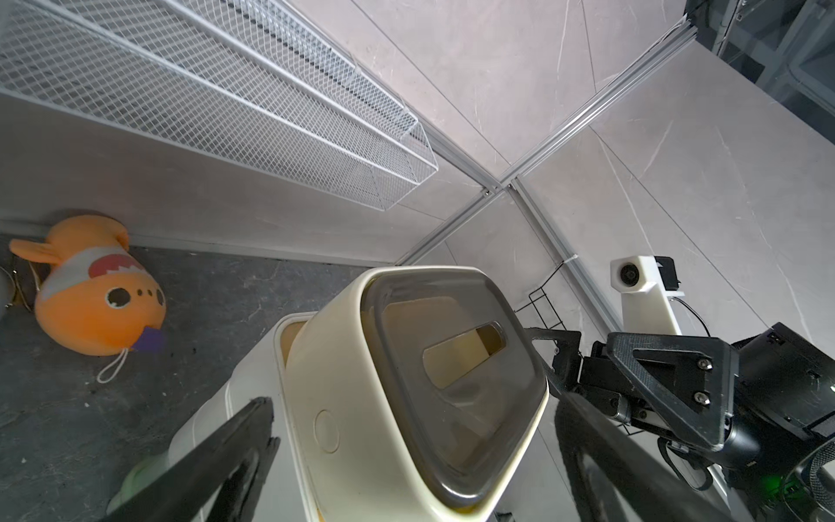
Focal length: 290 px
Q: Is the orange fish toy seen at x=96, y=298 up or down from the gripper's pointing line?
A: Down
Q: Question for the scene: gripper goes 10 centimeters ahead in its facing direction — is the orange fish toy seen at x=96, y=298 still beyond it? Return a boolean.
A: True
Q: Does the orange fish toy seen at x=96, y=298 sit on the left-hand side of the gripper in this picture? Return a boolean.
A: True
